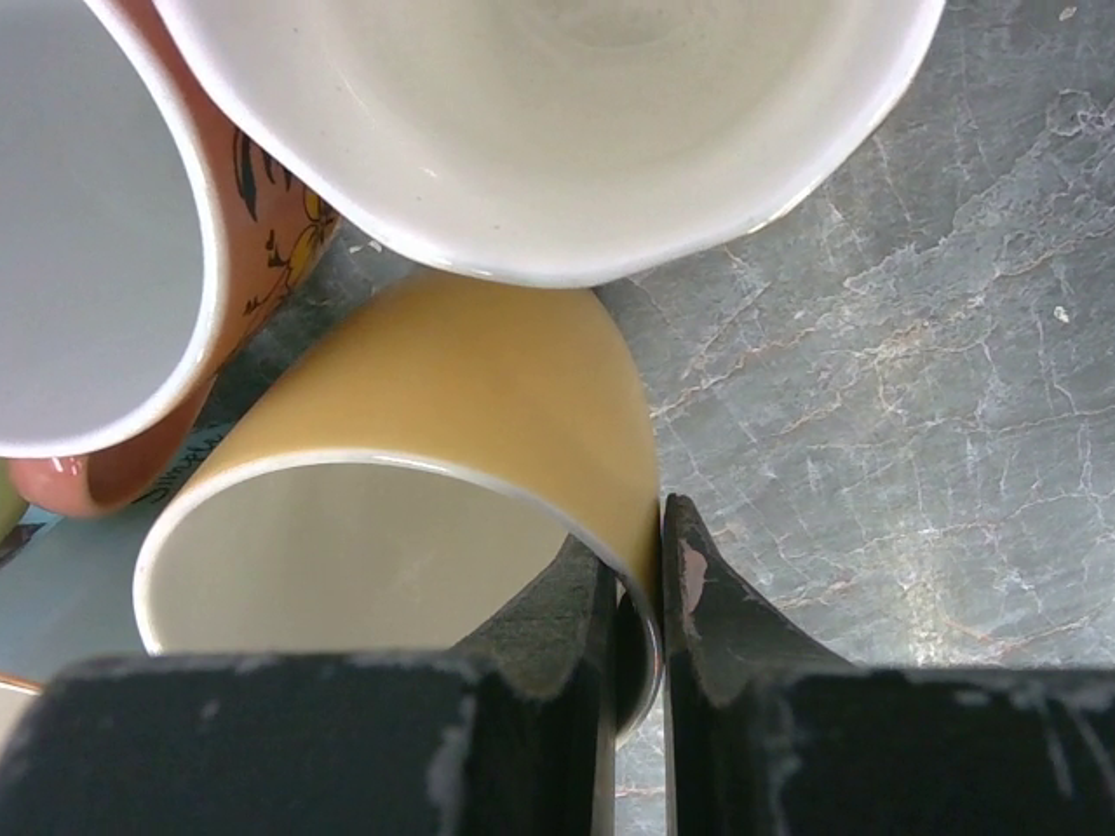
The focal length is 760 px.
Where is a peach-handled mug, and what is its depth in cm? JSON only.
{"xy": [446, 443], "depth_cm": 10.1}
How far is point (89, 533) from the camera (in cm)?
15.9
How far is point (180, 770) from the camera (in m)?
0.03
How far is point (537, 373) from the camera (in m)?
0.13
